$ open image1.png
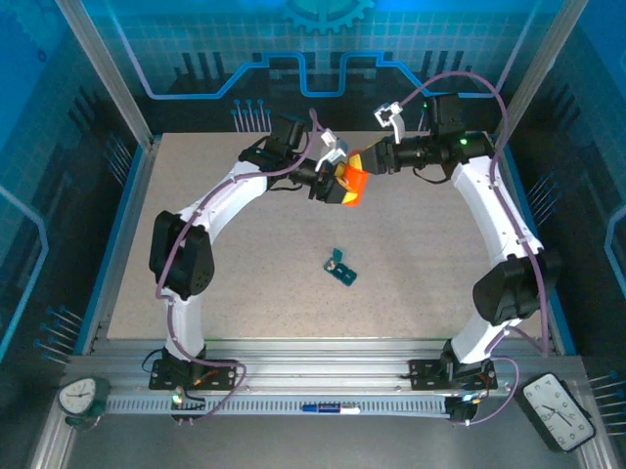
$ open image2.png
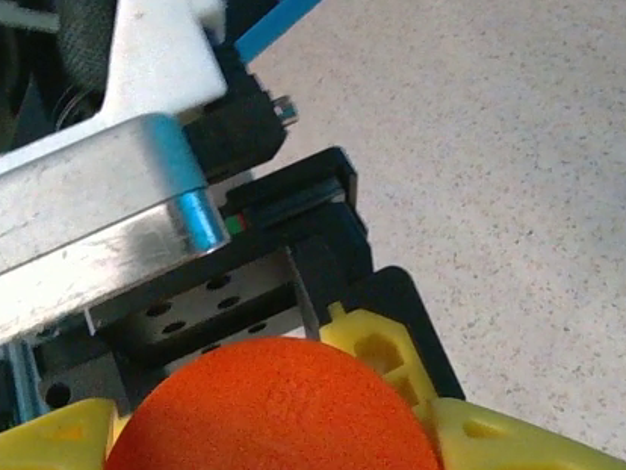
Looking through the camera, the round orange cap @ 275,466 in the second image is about 73 mm away.
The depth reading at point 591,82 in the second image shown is 501 mm.
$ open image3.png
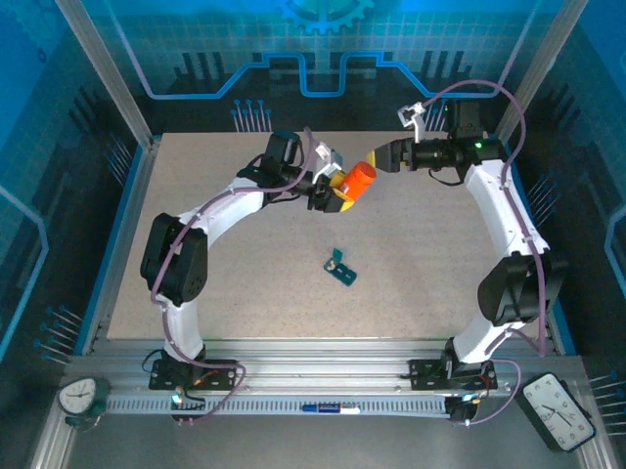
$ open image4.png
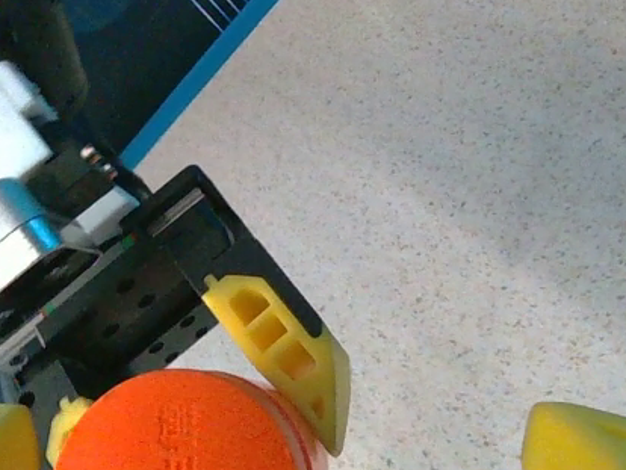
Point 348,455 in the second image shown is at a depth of 74 mm.
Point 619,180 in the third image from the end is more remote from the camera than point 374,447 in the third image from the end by 373 mm.
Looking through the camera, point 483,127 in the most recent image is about 499 mm away.
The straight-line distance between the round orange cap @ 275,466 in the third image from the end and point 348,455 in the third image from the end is 9 mm.
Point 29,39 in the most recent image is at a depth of 193 mm.
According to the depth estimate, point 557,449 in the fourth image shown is 88 mm from the camera.
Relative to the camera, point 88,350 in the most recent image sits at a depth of 202 mm.
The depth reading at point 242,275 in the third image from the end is 149 mm.
